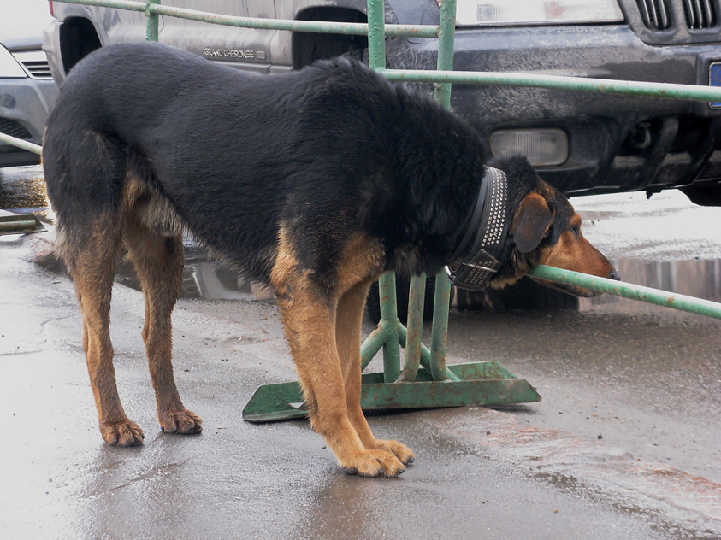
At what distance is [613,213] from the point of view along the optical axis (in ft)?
25.8

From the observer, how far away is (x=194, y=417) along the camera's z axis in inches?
128

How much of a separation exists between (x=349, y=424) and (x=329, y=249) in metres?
0.67

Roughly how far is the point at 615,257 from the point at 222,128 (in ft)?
13.2

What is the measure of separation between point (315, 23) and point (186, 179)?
100 centimetres

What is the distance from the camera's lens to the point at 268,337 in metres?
4.56

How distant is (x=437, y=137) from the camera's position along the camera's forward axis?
291cm

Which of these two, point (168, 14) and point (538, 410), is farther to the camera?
point (168, 14)

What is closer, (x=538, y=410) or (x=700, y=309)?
(x=700, y=309)

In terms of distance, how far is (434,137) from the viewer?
290 cm

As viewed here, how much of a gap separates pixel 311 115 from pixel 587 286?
3.84 feet

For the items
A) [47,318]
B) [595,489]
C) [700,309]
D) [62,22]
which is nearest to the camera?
[700,309]

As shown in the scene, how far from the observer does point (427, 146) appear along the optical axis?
288 centimetres

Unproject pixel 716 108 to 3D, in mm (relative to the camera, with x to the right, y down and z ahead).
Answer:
(1848, -842, 3922)

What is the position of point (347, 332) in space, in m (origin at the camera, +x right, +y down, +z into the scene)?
(-0.05, 0.26, 3.10)

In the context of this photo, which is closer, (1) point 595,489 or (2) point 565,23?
(1) point 595,489

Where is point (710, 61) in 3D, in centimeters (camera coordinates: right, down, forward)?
(181, -108, 390)

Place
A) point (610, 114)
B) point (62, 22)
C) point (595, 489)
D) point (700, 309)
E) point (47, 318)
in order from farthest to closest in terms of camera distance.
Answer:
point (62, 22) > point (47, 318) > point (610, 114) > point (595, 489) > point (700, 309)

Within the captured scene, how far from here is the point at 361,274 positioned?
2807mm

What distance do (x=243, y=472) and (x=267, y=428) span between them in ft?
1.54

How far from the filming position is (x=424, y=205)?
284 cm

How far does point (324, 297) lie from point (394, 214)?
408 millimetres

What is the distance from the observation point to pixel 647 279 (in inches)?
215
